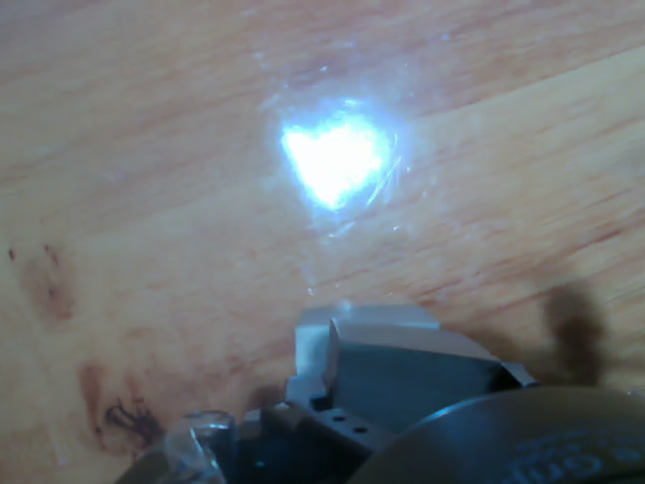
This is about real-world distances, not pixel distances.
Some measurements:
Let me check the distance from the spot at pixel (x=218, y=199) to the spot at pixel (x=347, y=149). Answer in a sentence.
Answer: From the spot at pixel (x=218, y=199) to the spot at pixel (x=347, y=149) it is 7.2 centimetres.
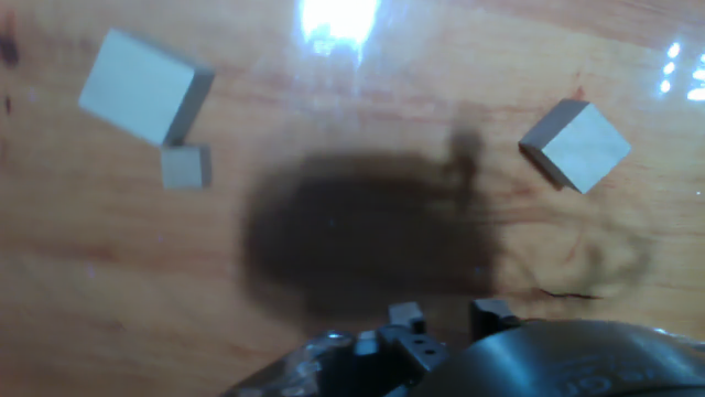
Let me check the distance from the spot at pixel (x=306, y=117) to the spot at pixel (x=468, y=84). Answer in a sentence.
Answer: From the spot at pixel (x=306, y=117) to the spot at pixel (x=468, y=84) it is 13.3 centimetres.
